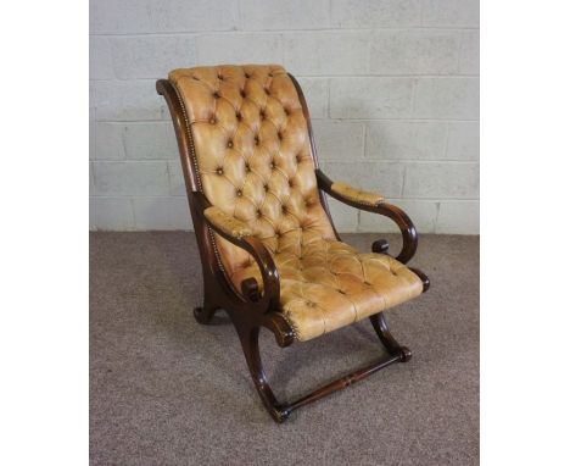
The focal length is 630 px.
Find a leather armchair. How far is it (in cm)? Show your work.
Position in the image: (279, 221)
Opposite edges: (201, 67), (357, 379)
Size in the image = √((357 - 201)² + (379 - 67)²) = 349 px
Physical size ≈ 108.2 cm
Depth = focal length · physical size / size in the image = 630 · 108.2 / 349 = 195.3 cm
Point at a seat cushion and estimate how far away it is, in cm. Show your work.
Position in the image: (334, 284)
Opposite edges: (232, 279), (422, 287)
Size in the image = √((422 - 232)² + (287 - 279)²) = 190 px
Physical size ≈ 54.2 cm
Depth = focal length · physical size / size in the image = 630 · 54.2 / 190 = 179.7 cm
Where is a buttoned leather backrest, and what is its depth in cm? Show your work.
Position in the image: (252, 155)
Opposite edges: (218, 67), (294, 253)
Size in the image = √((294 - 218)² + (253 - 67)²) = 201 px
Physical size ≈ 65.2 cm
Depth = focal length · physical size / size in the image = 630 · 65.2 / 201 = 204.4 cm
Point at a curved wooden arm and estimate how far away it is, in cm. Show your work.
Position in the image: (257, 256)
Opposite edges: (201, 193), (278, 305)
Size in the image = √((278 - 201)² + (305 - 193)²) = 136 px
Physical size ≈ 36.1 cm
Depth = focal length · physical size / size in the image = 630 · 36.1 / 136 = 167.2 cm
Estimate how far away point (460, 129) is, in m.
2.699
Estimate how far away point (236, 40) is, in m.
2.588
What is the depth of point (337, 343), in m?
2.137
